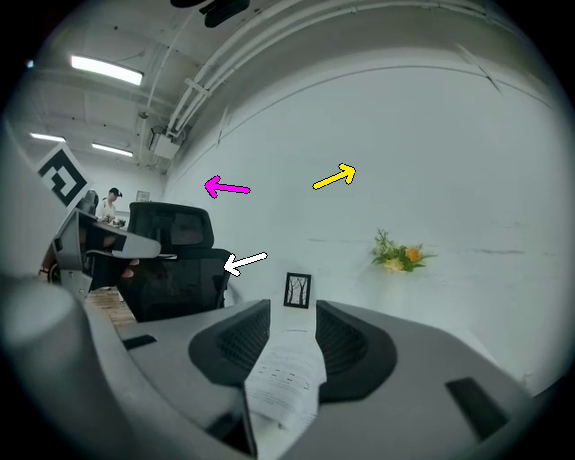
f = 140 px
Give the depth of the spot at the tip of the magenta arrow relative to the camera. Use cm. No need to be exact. 134 cm
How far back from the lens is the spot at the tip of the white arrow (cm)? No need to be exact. 54 cm
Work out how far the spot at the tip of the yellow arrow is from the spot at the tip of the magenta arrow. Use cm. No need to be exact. 145 cm
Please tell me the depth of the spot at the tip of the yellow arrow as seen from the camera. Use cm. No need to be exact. 54 cm
